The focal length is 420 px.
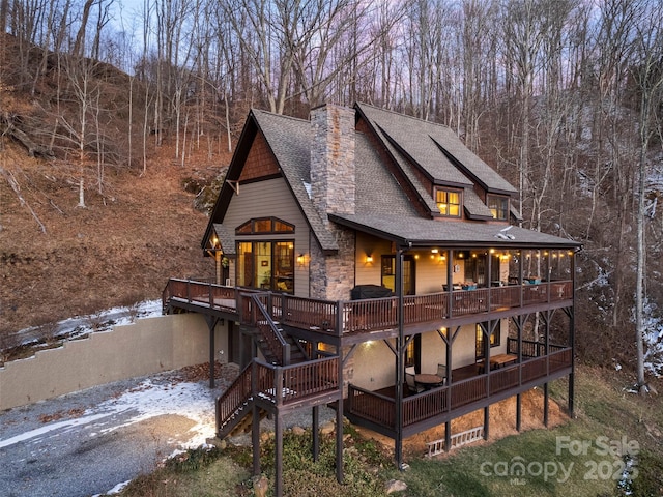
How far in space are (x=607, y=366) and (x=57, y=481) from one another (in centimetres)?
2291

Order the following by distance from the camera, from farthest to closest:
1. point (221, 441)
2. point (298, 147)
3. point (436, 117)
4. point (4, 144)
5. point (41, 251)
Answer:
1. point (436, 117)
2. point (4, 144)
3. point (41, 251)
4. point (298, 147)
5. point (221, 441)

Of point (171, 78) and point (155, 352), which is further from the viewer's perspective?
point (171, 78)

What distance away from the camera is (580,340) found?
2188 cm

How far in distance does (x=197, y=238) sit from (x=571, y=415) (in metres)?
21.4

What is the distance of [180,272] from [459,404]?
16.7 m

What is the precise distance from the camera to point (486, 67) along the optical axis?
3672cm

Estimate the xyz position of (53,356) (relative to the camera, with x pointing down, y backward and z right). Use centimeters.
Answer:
(347, -1353, -891)

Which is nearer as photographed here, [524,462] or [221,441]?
[221,441]

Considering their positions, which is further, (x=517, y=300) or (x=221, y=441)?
(x=517, y=300)

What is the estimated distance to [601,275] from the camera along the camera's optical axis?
25016mm

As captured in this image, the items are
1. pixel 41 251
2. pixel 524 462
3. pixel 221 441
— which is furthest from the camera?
pixel 41 251

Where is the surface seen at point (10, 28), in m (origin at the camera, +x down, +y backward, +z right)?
(-16.28, -31.25, -23.72)

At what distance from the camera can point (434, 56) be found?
108ft

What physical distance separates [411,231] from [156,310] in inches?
524

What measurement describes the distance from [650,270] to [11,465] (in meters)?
30.1

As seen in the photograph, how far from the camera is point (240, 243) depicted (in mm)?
16656

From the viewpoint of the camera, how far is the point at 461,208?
16625mm

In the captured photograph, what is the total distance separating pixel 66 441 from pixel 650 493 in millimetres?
16609

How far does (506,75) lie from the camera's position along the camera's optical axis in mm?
34781

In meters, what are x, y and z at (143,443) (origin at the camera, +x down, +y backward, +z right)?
(4.81, -10.41, -4.63)

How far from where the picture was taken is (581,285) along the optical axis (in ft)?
81.4

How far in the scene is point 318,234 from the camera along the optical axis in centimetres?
1235
